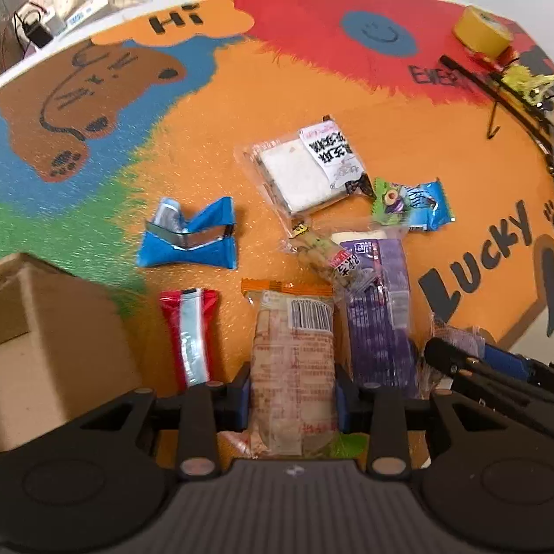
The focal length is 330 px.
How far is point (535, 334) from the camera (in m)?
0.244
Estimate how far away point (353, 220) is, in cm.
21.8
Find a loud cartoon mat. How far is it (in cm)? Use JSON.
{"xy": [218, 144], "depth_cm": 20.9}
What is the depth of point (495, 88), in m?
0.292
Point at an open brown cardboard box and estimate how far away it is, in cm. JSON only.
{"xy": [33, 324], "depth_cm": 8.1}
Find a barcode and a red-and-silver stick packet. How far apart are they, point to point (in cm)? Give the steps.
Barcode: at (311, 316), depth: about 14.3 cm
Red-and-silver stick packet: at (189, 333), depth: about 17.2 cm
Gap across the image: about 6.6 cm
Depth gap = 17.2 - 14.3 = 2.9 cm
Total distance = sqrt(gap across the image^2 + depth gap^2) = sqrt(6.6^2 + 2.9^2) = 7.2 cm
